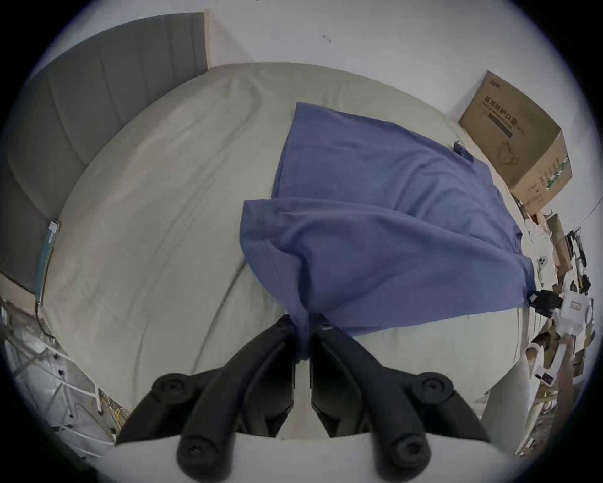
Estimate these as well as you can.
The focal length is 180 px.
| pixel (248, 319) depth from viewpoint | 5.1 in |
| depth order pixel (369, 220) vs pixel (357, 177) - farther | pixel (357, 177) |
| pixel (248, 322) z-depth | 5.0 in |
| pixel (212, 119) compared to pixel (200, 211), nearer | pixel (200, 211) |
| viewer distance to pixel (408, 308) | 5.6 in |
